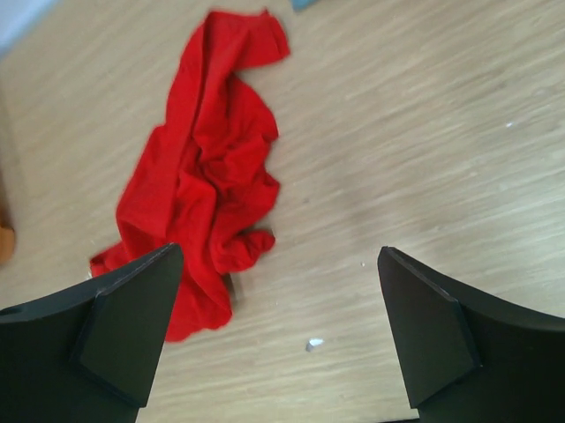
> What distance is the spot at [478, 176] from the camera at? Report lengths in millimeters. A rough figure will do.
315 millimeters
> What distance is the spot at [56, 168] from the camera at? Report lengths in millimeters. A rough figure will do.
555 millimeters
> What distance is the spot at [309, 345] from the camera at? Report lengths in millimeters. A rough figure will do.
387 millimeters
